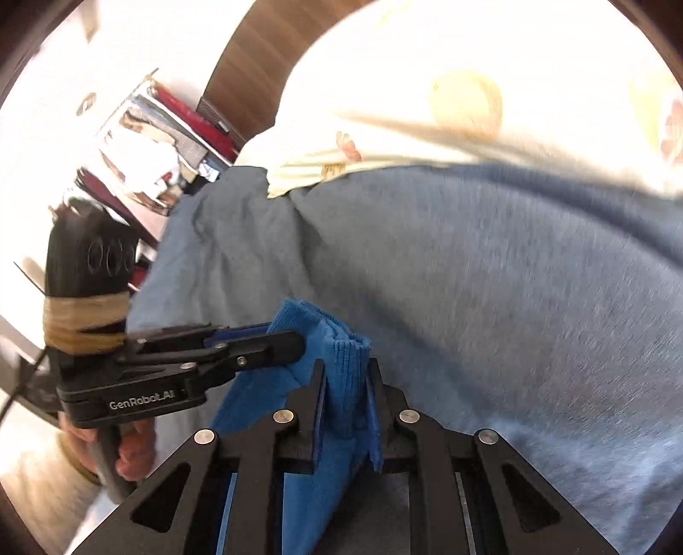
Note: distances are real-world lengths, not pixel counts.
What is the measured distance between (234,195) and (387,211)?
338 millimetres

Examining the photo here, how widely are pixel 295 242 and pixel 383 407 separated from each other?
0.173 metres

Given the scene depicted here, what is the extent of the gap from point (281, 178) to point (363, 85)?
0.183 metres

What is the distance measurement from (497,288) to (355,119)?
18.1cm

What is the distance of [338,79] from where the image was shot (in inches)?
7.10

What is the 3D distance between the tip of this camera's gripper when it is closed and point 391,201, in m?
0.102

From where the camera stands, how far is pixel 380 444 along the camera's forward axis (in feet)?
0.219

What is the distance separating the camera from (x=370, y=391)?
0.095 metres

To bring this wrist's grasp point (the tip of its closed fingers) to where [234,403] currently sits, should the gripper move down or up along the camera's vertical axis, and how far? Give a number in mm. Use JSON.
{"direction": "down", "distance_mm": 24}

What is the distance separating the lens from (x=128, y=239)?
125 mm

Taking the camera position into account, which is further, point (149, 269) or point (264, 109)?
point (149, 269)

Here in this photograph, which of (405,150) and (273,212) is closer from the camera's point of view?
(405,150)

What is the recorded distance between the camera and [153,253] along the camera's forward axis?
1119 millimetres

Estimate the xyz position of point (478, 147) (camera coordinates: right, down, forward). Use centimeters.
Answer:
(7.8, -8.5, 12.1)

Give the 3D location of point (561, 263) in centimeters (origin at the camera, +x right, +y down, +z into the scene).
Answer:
(7.9, -1.1, 7.2)

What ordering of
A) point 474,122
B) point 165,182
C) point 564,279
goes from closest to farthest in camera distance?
point 564,279 < point 474,122 < point 165,182

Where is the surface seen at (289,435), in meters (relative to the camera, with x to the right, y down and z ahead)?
(-0.017, 0.043, 0.071)

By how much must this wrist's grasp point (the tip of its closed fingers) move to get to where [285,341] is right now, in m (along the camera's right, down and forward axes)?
(-0.031, -0.012, 0.003)

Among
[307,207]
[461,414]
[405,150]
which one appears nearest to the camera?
[461,414]

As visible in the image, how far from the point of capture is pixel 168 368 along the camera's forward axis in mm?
92

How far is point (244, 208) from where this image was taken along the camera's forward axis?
35.2 centimetres

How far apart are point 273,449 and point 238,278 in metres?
0.260

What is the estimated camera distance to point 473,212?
111 millimetres

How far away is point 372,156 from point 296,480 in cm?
23.4

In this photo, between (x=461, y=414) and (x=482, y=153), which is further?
(x=482, y=153)

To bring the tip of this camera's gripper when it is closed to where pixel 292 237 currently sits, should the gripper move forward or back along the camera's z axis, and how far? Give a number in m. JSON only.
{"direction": "forward", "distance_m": 0.100}

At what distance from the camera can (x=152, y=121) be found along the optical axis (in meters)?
0.802
